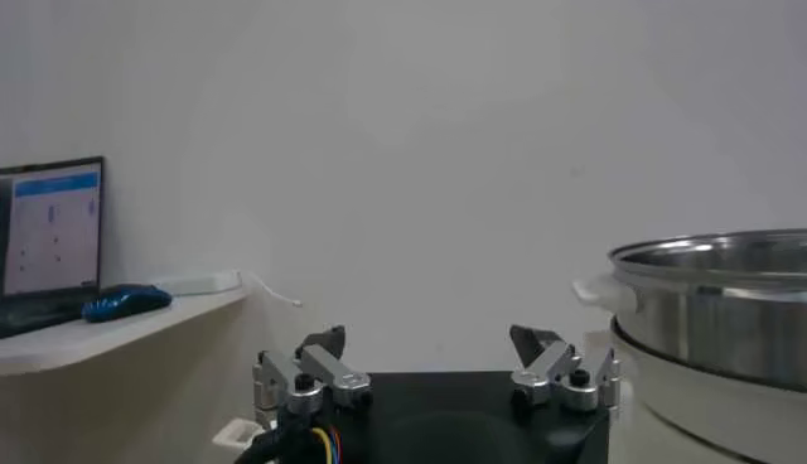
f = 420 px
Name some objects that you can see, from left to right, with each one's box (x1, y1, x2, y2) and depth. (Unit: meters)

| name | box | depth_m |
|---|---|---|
| black laptop | [0, 158, 103, 338] | 0.737 |
| blue computer mouse | [82, 284, 173, 323] | 0.489 |
| white electric cooker | [574, 229, 807, 464] | 0.283 |
| stainless steel pot | [576, 229, 807, 392] | 0.269 |

